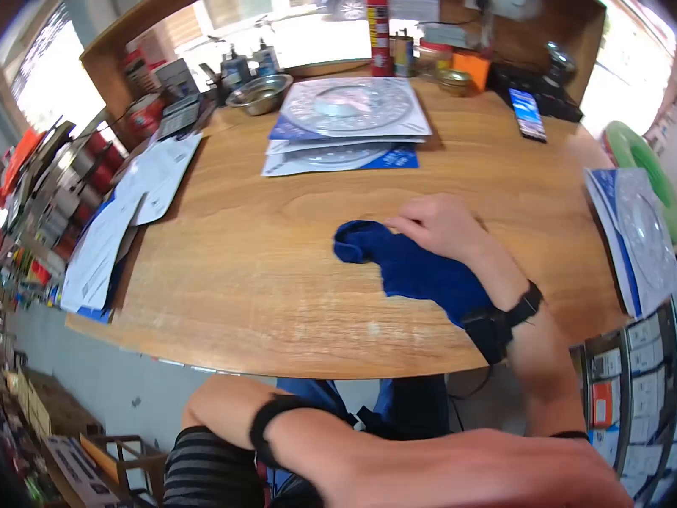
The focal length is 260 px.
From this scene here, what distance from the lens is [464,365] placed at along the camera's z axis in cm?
26.1

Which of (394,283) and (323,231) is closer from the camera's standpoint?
(394,283)

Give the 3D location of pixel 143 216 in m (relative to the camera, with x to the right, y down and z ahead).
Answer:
(-0.406, -0.079, 0.426)

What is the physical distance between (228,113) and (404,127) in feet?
1.68

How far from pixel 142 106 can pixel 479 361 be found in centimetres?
104.7

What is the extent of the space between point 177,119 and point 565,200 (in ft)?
3.16

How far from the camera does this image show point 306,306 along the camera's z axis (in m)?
0.32

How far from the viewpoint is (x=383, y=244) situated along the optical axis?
0.31 metres

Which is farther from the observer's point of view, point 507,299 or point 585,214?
point 585,214

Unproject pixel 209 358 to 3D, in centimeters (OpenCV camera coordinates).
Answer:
(-18.3, 14.6, 31.2)

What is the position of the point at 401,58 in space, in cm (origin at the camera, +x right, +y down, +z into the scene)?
(16.9, -54.1, 55.7)

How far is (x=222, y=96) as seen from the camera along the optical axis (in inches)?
23.82

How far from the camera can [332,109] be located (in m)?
0.44

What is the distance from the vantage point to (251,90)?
57.0 cm

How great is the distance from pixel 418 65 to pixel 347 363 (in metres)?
0.75

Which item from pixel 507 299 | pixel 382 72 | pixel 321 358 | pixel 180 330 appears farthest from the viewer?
pixel 382 72

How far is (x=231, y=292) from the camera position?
1.141 ft

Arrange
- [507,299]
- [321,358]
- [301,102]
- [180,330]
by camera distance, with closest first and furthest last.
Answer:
[507,299]
[321,358]
[180,330]
[301,102]

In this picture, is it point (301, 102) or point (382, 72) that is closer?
point (301, 102)

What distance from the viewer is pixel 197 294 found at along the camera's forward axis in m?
0.35

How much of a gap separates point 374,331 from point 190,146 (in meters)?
0.59

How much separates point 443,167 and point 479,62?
0.45 metres

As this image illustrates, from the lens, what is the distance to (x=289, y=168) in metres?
0.44
